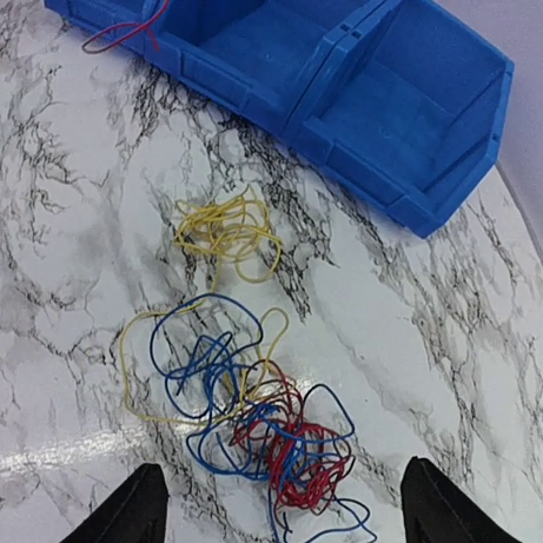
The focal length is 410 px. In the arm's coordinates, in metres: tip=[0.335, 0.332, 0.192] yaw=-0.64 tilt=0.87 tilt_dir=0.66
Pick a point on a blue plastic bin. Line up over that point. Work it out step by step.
Blue plastic bin: at (94, 17)
Going straight down, the gripper lands at: (203, 451)
Offset right in the picture ~ -0.145 m
Offset up in the picture ~ 0.364 m
Picture right, in the arm's axes = (cos(yaw), sin(yaw)) = (cos(-0.64), sin(-0.64)) = (0.802, -0.597)
Picture up, in the arm's axes = (-sin(yaw), cos(yaw)) = (0.597, 0.802)
Move = offset right * picture right + offset up * picture up = -0.145 * (0.802, -0.597) + 0.364 * (0.597, 0.802) = (0.101, 0.378) m
Goal = tip + move = (0.335, 0.332) + (0.101, 0.378) = (0.436, 0.710) m
Length of the move = sqrt(0.101**2 + 0.378**2) = 0.391 m
Lined up to begin with (within 0.02 m)? 0.391 >= 0.02, so no
